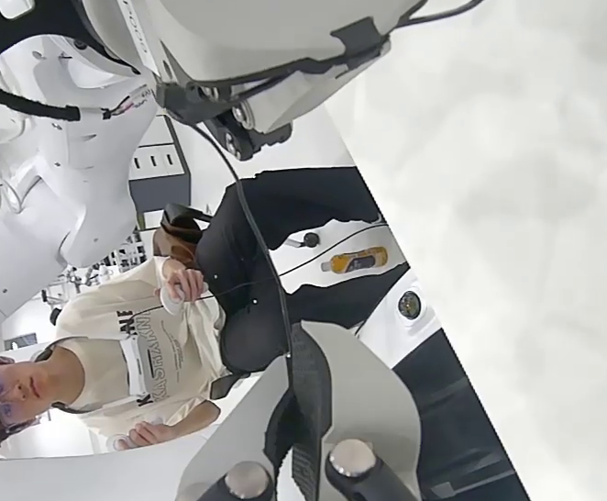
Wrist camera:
Operator: Depth of point (604,321) from the viewer?
Robot: About 21.2 centimetres.
Operator: camera to point (481,177) longer than camera to point (577,4)?
Robot: Yep.
Operator: For my depth test, please say which of point (458,321) and point (596,410) is the farther object.
Robot: Point (458,321).
Operator: the depth at point (465,122)?
Robot: About 28.2 centimetres.
